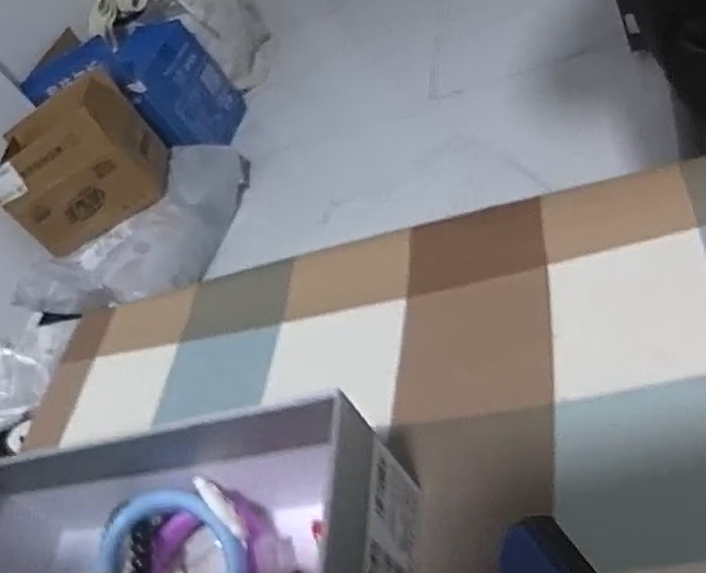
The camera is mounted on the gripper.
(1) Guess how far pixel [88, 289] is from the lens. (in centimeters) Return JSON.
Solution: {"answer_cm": 110.7}
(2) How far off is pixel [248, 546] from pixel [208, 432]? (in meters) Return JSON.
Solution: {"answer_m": 0.045}
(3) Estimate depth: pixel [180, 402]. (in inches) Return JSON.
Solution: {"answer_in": 12.3}
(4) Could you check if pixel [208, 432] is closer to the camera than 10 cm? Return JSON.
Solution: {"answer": false}
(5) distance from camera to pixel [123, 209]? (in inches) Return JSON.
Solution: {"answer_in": 44.3}
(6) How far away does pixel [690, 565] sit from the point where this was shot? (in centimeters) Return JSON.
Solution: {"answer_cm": 16.3}
